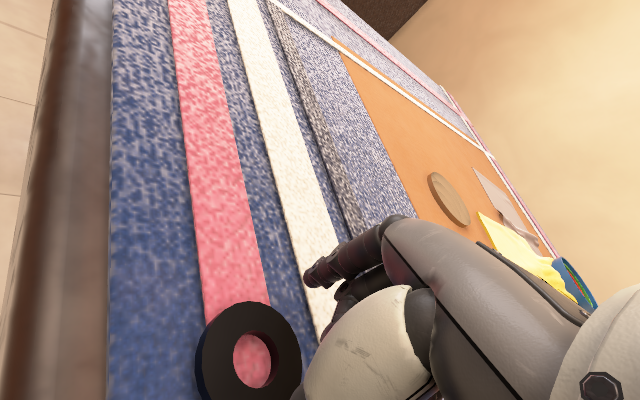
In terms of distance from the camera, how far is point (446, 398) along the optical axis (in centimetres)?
6.0

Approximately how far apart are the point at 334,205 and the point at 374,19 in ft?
6.916

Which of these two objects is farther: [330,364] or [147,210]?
[147,210]

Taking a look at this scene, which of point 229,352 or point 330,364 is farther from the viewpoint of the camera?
point 229,352

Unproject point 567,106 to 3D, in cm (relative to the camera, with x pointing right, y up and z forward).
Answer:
(108.8, 41.1, 144.7)

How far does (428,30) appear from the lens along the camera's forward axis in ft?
6.586

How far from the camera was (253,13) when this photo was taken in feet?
1.304

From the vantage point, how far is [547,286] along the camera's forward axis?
0.222 feet

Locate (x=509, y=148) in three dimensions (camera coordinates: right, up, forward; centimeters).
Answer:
(91.4, 24.8, 158.8)

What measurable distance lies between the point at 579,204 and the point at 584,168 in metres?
0.152

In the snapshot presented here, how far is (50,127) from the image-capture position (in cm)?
17.7

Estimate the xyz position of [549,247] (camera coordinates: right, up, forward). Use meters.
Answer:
(0.664, -0.137, 0.952)

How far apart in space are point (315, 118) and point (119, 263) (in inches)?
9.99

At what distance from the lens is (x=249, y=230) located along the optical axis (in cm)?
20.9

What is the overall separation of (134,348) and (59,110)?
0.453 feet

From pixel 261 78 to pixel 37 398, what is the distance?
0.285 m

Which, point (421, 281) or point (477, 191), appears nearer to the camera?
point (421, 281)

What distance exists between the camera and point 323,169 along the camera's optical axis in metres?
0.322

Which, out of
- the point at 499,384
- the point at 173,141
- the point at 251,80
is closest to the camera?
the point at 499,384

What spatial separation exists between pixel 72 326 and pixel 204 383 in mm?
59

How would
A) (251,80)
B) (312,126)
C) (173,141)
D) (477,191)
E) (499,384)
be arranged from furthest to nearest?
1. (477,191)
2. (312,126)
3. (251,80)
4. (173,141)
5. (499,384)

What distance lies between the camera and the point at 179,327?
154 mm

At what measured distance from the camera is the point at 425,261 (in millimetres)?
82
